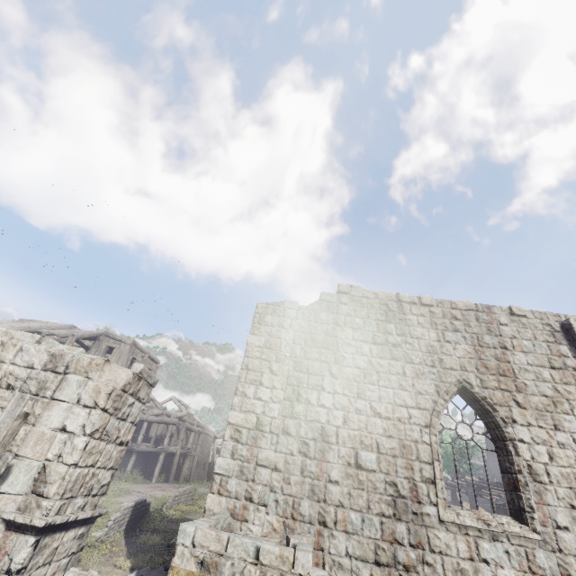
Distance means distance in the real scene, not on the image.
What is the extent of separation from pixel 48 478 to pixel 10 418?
2263mm

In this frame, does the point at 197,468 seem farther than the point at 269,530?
Yes

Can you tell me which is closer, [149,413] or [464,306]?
[464,306]

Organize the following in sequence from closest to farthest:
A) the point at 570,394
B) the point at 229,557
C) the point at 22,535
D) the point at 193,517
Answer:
the point at 229,557 → the point at 22,535 → the point at 570,394 → the point at 193,517

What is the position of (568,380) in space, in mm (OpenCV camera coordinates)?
(7818, 2573, 8031)

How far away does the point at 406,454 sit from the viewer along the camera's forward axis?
283 inches

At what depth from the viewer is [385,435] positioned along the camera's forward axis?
7430mm

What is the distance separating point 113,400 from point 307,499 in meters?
5.63

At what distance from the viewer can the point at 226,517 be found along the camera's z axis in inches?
237

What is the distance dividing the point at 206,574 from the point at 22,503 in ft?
16.5

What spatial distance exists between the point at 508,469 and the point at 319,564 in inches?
200

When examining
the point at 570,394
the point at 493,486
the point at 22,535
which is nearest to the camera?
the point at 22,535

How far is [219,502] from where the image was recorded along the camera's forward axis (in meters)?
6.41

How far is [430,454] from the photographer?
7.20 m

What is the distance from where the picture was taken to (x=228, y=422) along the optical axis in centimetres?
731

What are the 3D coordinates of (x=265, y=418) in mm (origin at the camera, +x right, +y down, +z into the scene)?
(-566, 3336, 7387)

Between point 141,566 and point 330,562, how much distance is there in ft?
23.7

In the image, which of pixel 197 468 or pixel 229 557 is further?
pixel 197 468

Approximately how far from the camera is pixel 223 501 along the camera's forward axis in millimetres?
6422

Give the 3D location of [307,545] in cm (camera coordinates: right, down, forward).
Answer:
(32, 433, 483)

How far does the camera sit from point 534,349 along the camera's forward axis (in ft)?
28.1

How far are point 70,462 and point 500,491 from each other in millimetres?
35093

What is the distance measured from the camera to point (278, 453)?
23.6 feet
